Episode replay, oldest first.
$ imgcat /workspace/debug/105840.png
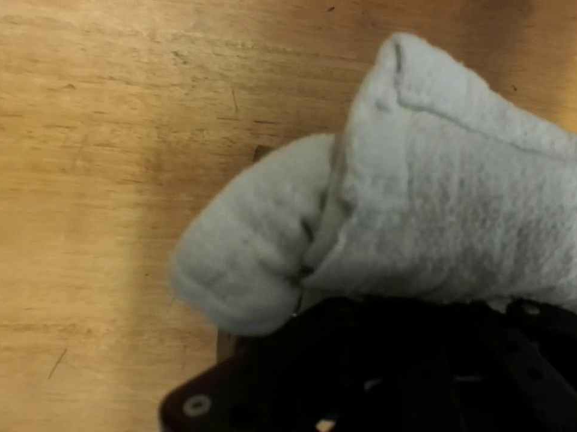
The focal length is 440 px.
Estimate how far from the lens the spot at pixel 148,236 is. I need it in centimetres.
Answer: Roughly 23 centimeters from the viewpoint.
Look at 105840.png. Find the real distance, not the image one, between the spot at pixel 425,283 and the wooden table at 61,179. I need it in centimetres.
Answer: ~19 centimeters
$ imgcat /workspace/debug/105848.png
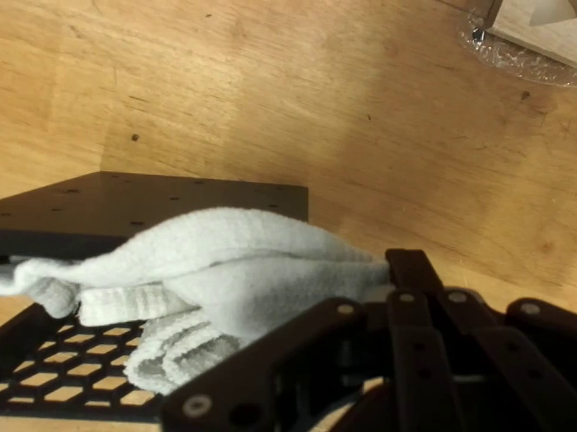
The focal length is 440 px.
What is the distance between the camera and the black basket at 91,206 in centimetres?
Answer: 20 centimeters.
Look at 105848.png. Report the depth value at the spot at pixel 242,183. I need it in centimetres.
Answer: It's roughly 29 centimeters from the lens.
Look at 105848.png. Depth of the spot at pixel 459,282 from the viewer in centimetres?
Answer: Roughly 30 centimeters from the viewpoint.
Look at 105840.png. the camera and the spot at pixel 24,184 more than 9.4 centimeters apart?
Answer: yes
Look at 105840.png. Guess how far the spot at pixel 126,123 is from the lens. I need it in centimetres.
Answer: Close to 22 centimeters.
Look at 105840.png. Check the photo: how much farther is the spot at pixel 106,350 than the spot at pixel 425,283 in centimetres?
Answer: Around 13 centimeters deeper.
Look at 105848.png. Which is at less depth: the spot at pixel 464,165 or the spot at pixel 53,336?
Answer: That's the spot at pixel 53,336.
